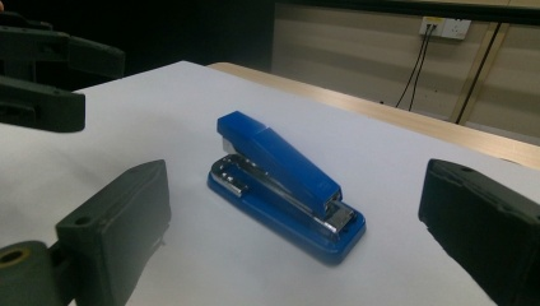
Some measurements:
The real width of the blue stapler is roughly 0.059m.
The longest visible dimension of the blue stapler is 0.130m.
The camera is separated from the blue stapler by 0.216m.
